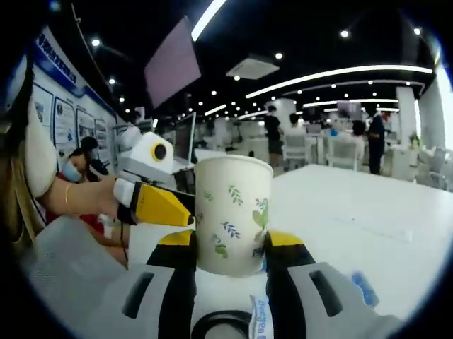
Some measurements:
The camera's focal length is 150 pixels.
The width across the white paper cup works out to 0.049 m.
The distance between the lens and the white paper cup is 0.094 m.
